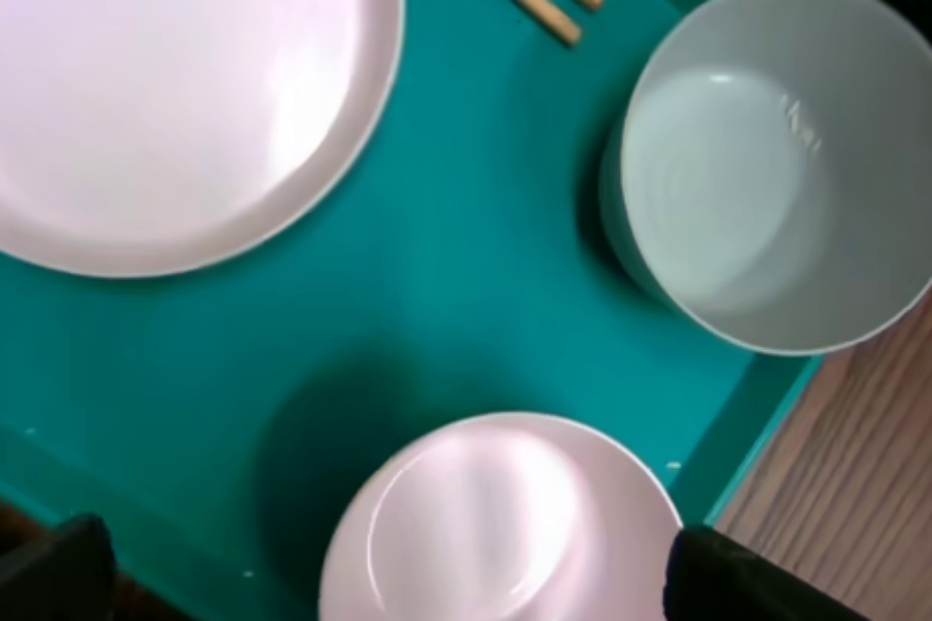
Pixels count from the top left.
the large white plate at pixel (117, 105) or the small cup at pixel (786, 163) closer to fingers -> The large white plate.
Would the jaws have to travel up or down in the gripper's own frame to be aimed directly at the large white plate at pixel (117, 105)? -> Up.
